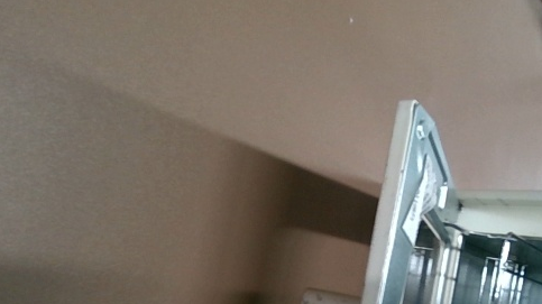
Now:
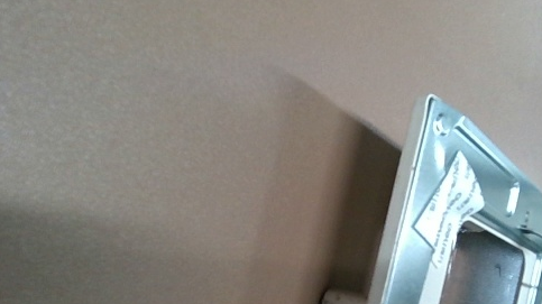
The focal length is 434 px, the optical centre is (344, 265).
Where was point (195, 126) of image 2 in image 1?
[86, 143]
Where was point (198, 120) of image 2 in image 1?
[87, 138]
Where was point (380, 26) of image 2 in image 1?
[264, 54]
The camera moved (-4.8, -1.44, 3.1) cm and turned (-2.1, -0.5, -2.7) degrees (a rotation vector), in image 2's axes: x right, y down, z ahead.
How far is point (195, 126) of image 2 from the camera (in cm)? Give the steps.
Same point in image 1: (86, 143)
Lens distortion: small
With the camera's turn undone = (86, 143) rotated by (2.1, 0.5, 2.7) degrees = (95, 114)
Shift in x = 95 − 195 = -100 px
Pixels from centre = 95 − 344 = -249 px
Depth = (focal length × move right − pixels from centre × move ahead) ÷ shift = (434 × (-4.8) − (-249) × 3.1) ÷ (-100) = (-2083.2 − (-771.9)) ÷ (-100) = -1311.3 ÷ (-100) = 13.1 cm
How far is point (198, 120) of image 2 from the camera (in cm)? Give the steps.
Same point in image 1: (87, 138)
Lens distortion: small
With the camera's turn undone = (87, 138) rotated by (2.1, 0.5, 2.7) degrees = (96, 109)
Shift in x = 96 − 198 = -102 px
Pixels from centre = 96 − 344 = -248 px
Depth = (focal length × move right − pixels from centre × move ahead) ÷ shift = (434 × (-4.8) − (-248) × 3.1) ÷ (-102) = (-2083.2 − (-768.8)) ÷ (-102) = -1314.4 ÷ (-102) = 12.9 cm
